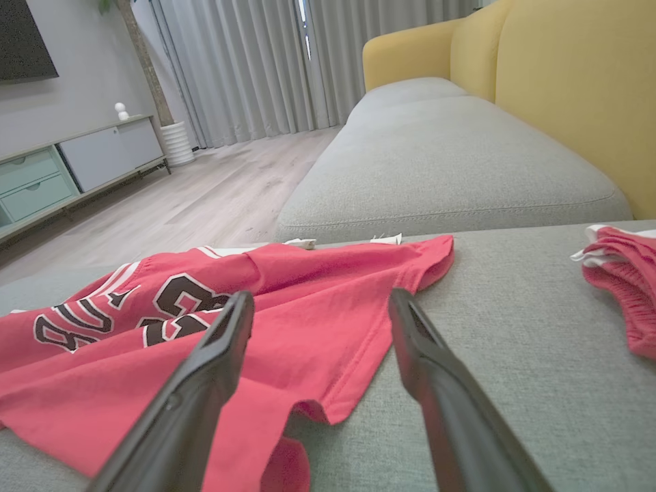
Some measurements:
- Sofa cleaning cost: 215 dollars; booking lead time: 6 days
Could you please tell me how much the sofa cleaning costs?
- 215 dollars
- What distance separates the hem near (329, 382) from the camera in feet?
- about 0.6 ft
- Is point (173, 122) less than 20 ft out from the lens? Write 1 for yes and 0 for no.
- 1
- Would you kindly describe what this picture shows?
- A gripper's two dark fingers reach towards a red garment with black and white lettering on a grey sofa with a yellow backrest, in a living room with grey curtains and a low cabinet.
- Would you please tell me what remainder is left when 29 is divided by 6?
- The remainder is 5.
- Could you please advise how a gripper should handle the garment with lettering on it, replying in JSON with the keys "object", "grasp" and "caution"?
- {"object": "red garment with lettering", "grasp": "pinch a raised fold or edge of the fabric gently", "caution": "lift slowly and avoid pinching the sofa cover"}
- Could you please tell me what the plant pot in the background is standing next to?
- The low cabinet
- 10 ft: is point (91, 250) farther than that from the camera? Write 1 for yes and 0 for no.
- 0
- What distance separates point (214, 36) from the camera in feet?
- about 11.0 ft
